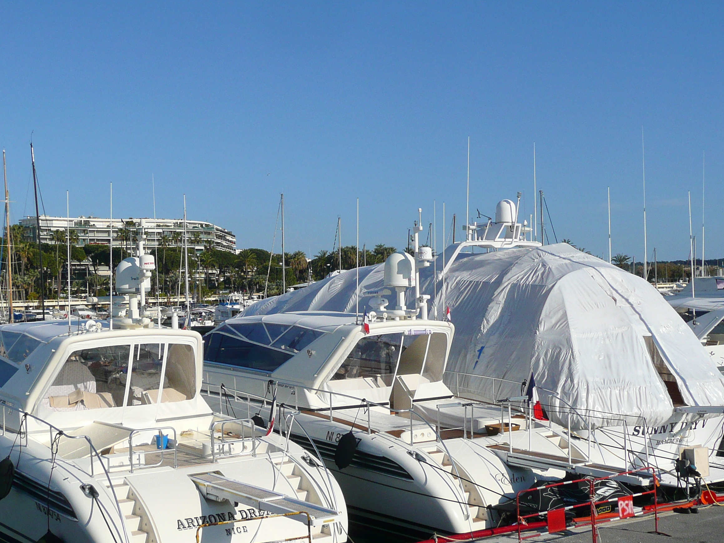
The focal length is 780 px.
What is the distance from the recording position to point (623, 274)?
1816 cm

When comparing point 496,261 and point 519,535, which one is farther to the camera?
point 496,261

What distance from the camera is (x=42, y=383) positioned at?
11050 mm

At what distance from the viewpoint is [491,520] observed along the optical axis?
1113 cm

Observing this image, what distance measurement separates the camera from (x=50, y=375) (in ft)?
36.2

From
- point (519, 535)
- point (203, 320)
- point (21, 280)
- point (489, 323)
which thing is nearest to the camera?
point (519, 535)

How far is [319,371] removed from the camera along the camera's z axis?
559 inches

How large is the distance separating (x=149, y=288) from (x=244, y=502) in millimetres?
6496

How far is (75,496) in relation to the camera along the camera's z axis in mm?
8765

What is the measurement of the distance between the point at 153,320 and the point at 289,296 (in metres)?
9.02

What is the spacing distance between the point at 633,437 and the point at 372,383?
4919 millimetres

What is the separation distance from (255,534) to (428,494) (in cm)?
283

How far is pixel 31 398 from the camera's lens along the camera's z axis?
36.1ft

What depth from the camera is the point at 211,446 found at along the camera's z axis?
1009cm

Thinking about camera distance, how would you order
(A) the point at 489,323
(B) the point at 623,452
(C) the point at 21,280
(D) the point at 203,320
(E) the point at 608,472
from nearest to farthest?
1. (E) the point at 608,472
2. (B) the point at 623,452
3. (A) the point at 489,323
4. (D) the point at 203,320
5. (C) the point at 21,280

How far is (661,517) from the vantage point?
11026mm

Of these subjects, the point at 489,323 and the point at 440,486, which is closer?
the point at 440,486

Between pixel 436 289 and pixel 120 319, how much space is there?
898cm

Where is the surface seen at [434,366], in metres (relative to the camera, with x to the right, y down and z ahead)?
(1.41, 1.86, 15.51)

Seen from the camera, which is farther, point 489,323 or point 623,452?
point 489,323

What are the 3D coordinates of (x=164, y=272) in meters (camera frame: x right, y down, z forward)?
(-17.59, 0.09, 69.02)

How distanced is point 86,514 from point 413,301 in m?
11.9

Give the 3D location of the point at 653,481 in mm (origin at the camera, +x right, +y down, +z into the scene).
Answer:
(4256, 3078, 11728)
